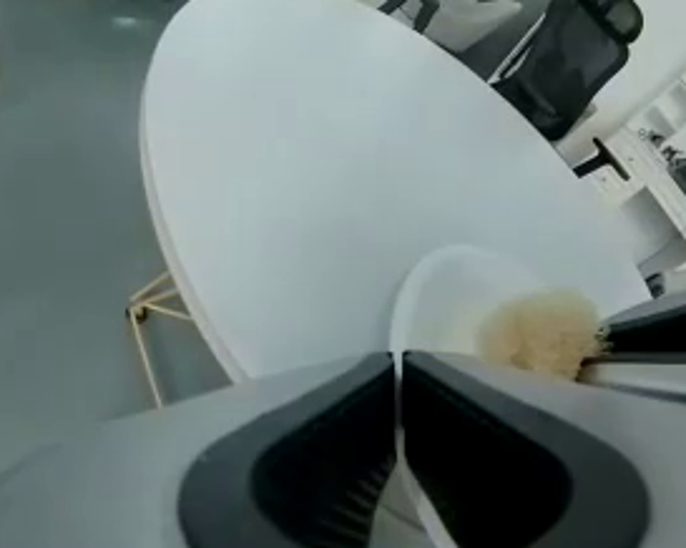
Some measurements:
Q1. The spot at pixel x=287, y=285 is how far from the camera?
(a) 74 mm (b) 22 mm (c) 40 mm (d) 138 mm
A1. d

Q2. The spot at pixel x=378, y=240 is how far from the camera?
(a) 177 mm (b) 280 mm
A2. a

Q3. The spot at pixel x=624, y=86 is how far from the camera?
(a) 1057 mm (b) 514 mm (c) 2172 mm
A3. c

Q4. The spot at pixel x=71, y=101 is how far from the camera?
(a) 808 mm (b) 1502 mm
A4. a

